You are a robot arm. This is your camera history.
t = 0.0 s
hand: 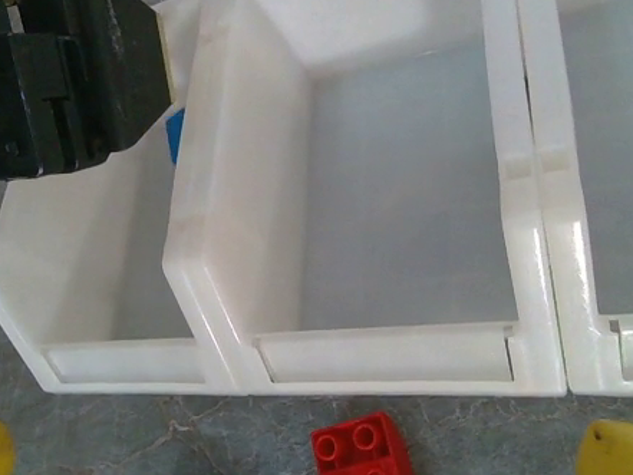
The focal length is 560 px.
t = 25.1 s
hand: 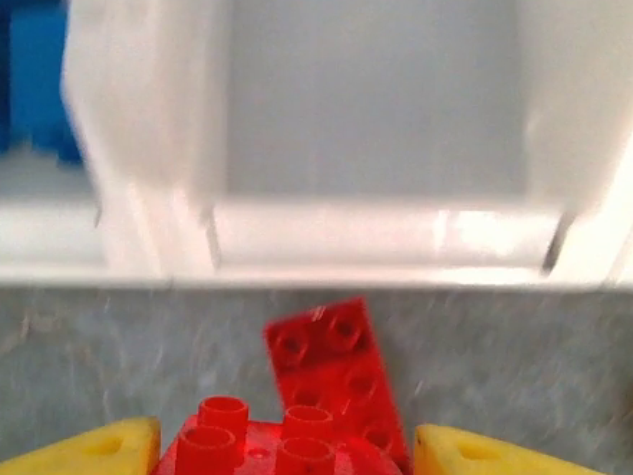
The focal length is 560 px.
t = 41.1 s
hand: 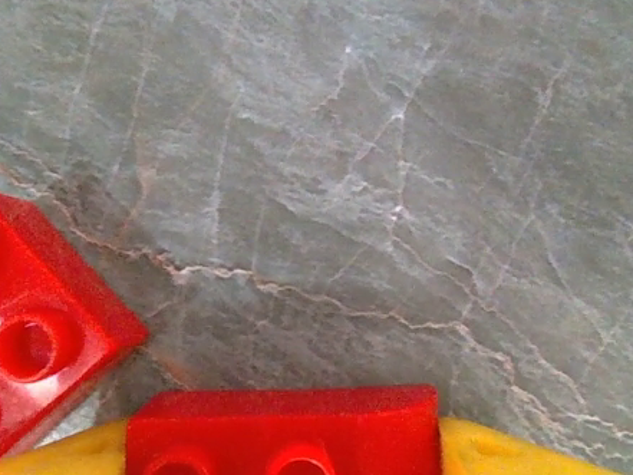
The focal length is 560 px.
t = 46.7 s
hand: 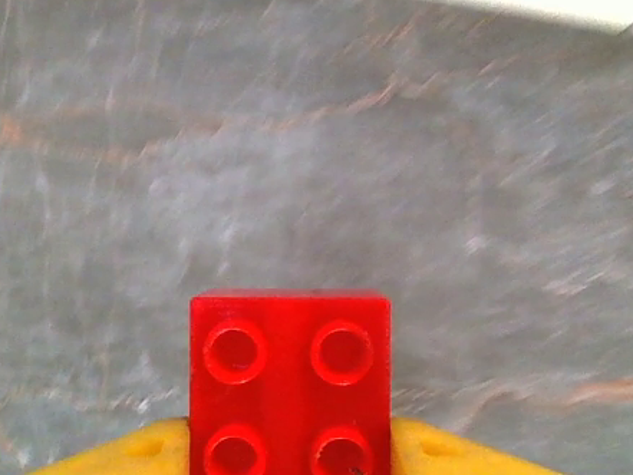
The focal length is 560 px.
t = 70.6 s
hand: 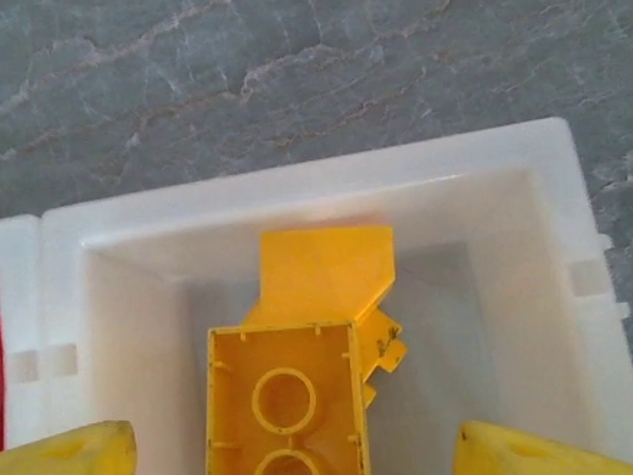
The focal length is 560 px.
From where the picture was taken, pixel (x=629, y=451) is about 10.8 centimetres away.
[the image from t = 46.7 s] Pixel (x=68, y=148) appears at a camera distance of 17.4 centimetres.
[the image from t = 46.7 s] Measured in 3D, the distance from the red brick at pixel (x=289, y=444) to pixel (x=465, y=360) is 9.0 centimetres.
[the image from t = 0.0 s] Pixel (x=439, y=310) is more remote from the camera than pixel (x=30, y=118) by 7.2 centimetres.
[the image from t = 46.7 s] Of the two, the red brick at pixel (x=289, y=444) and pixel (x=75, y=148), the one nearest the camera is the red brick at pixel (x=289, y=444).
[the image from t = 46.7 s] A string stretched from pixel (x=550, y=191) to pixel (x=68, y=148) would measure 14.7 centimetres.
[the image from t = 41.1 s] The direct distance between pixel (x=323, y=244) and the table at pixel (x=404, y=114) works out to 2.7 centimetres.
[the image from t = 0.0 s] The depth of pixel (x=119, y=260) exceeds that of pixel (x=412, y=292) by 8.1 centimetres.
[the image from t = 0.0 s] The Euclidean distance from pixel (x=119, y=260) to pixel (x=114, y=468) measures 11.4 centimetres.
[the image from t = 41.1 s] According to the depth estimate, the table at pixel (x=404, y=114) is 10.0 centimetres from the camera.
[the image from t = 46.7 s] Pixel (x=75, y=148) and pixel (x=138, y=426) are 8.8 centimetres apart.
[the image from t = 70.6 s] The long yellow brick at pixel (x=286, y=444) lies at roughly 12.0 centimetres from the camera.
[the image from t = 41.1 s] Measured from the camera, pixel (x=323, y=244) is 9.8 centimetres away.
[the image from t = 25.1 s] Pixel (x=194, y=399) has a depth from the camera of 18.5 centimetres.
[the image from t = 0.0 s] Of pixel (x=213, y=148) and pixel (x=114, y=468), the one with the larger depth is pixel (x=114, y=468).
